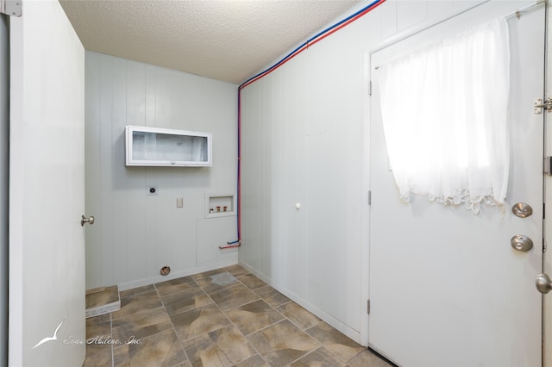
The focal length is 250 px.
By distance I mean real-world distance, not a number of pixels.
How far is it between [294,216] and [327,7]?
1.80 m

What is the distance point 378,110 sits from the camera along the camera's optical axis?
5.59 ft

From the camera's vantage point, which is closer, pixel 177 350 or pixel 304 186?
pixel 177 350

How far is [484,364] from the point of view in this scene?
1.22m

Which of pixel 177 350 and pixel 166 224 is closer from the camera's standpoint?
pixel 177 350

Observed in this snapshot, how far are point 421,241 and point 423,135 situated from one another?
0.63 meters

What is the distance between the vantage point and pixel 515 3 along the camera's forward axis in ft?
3.66

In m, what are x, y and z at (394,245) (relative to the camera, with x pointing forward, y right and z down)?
(1.63, 0.79, 0.41)

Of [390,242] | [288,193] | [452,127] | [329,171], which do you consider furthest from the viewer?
[288,193]

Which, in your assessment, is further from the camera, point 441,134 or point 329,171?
point 329,171

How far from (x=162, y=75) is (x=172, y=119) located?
0.51m

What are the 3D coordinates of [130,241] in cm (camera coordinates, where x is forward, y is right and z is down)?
(278, -164, 66)

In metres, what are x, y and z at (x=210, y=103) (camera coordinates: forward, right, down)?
(3.22, -0.87, -1.05)

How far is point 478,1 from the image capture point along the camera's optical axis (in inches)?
48.3

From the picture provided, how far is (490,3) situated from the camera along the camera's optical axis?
3.91 feet

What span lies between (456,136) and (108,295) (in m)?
3.18

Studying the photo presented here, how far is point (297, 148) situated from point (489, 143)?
1.48 m

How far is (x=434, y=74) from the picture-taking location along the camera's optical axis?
139 cm

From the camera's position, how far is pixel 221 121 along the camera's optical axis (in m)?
3.31

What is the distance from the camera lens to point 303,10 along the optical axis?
1.91 metres

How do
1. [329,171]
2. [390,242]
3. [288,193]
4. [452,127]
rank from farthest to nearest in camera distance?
[288,193] → [329,171] → [390,242] → [452,127]

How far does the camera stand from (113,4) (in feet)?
6.05

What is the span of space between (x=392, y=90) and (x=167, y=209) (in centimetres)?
265
